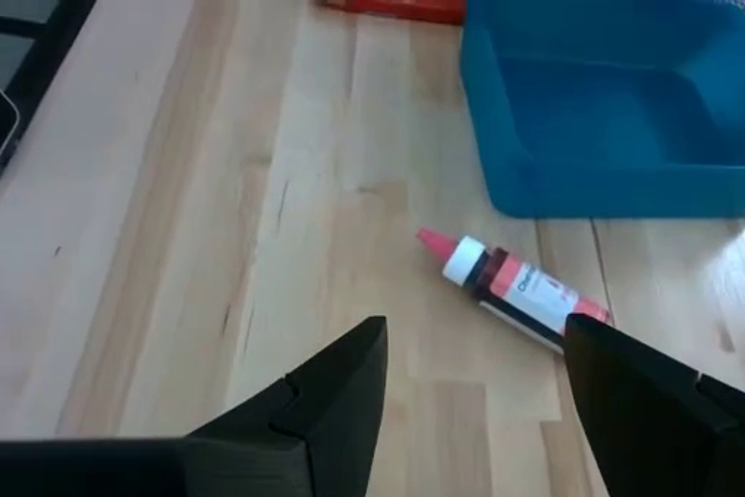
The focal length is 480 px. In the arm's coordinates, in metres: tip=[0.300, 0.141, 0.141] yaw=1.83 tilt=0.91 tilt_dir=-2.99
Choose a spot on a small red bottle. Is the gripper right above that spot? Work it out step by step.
Small red bottle: at (518, 292)
Going straight down, the gripper lands at: (419, 452)
Error right in the picture ≈ 0.048 m
Error up in the picture ≈ 0.079 m
Picture right, in the arm's axes = (cos(yaw), sin(yaw)) = (cos(1.83), sin(1.83)) = (-0.256, 0.967)
Picture up, in the arm's axes = (-sin(yaw), cos(yaw)) = (-0.967, -0.256)
Move = error right × picture right + error up × picture up = 0.048 × (-0.256, 0.967) + 0.079 × (-0.967, -0.256) = (-0.089, 0.026) m
Target = tip + move = (0.300, 0.141) + (-0.089, 0.026) = (0.211, 0.167) m
Length of the move = √((-0.089)² + 0.026²) = 0.093 m
Lined up (within 0.02 m)? 0.093 ≥ 0.02, so no
